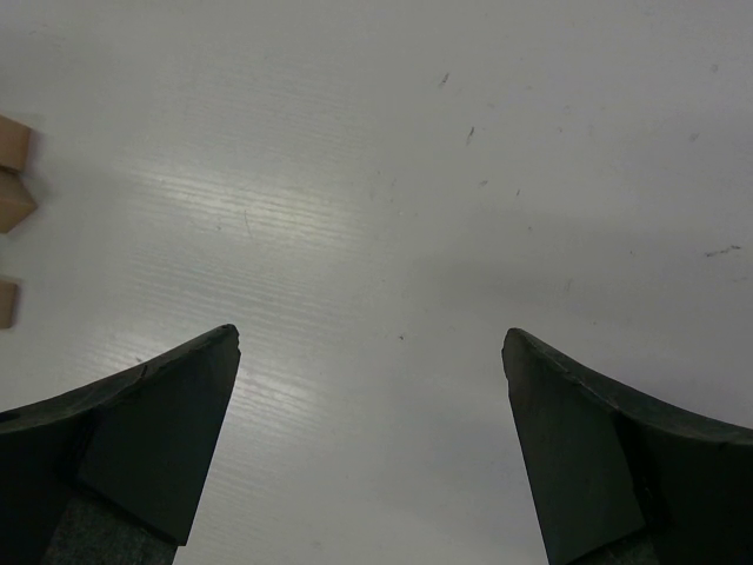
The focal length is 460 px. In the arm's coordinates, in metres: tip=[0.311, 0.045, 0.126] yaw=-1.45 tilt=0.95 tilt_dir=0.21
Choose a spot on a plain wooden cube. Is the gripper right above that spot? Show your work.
Plain wooden cube: at (17, 203)
Where the gripper would land: (405, 325)
Offset right in the picture ≈ -0.235 m
Offset up in the picture ≈ 0.074 m
Picture right, in the arm's axes = (cos(yaw), sin(yaw)) = (cos(-1.45), sin(-1.45)) = (0.121, -0.993)
Picture up, in the arm's axes = (-sin(yaw), cos(yaw)) = (0.993, 0.121)
Move = offset right × picture right + offset up × picture up = -0.235 × (0.121, -0.993) + 0.074 × (0.993, 0.121) = (0.045, 0.242) m
Target = tip + move = (0.311, 0.045) + (0.045, 0.242) = (0.356, 0.287) m
Length of the move = √(0.045² + 0.242²) = 0.246 m
Lined up (within 0.02 m)? 0.246 ≥ 0.02, so no
